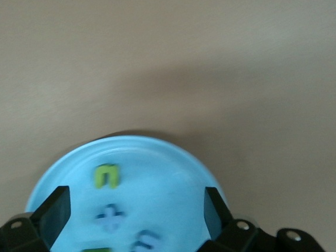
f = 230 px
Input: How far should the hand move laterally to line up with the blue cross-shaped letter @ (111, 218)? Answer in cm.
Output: 3.2 cm to the left
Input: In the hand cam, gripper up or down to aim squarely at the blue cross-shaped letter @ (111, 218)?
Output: down
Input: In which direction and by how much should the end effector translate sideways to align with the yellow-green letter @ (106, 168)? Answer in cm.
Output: 3.5 cm to the left
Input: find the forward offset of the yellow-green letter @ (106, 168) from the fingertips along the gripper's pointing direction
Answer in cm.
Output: roughly 6.5 cm
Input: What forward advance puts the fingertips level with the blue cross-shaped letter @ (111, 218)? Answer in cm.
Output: roughly 7.0 cm
